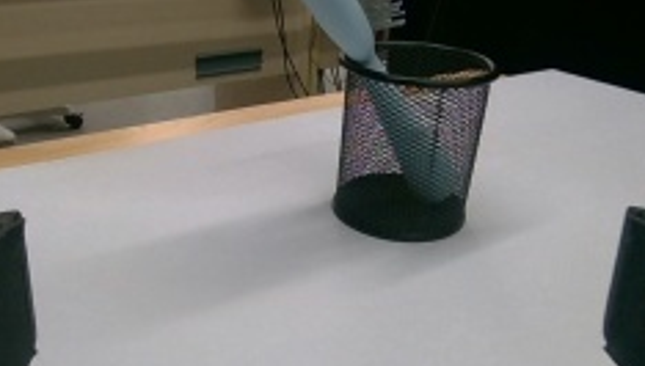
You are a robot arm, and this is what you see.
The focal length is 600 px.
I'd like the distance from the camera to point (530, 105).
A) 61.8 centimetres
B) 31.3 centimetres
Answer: A) 61.8 centimetres
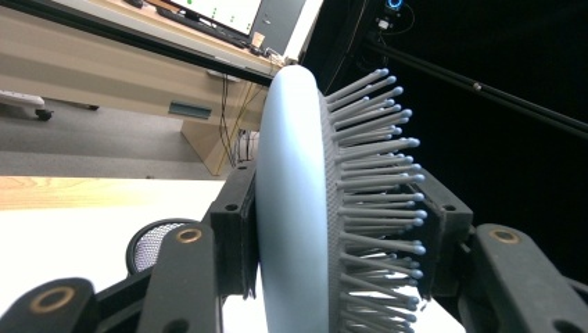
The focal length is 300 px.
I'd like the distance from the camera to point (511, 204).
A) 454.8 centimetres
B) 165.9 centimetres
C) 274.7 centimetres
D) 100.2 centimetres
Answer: D) 100.2 centimetres
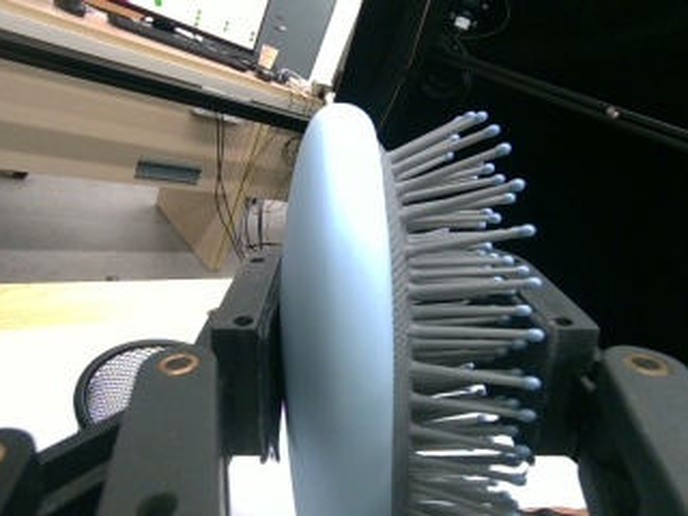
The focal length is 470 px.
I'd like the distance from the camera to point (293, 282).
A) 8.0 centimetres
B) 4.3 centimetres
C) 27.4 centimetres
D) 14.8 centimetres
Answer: A) 8.0 centimetres
